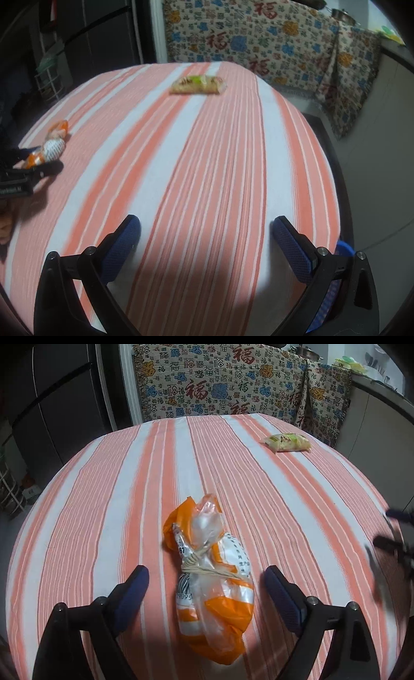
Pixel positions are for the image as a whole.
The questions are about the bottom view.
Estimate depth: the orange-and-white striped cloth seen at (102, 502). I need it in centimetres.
17 cm.
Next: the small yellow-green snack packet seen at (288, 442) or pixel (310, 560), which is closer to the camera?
Pixel (310, 560).
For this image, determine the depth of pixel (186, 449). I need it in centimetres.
24 cm.
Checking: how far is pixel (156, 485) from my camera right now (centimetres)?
18 cm.
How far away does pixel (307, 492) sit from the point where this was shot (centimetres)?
18 cm.
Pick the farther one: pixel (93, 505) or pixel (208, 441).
Pixel (208, 441).
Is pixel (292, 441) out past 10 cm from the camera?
Yes.
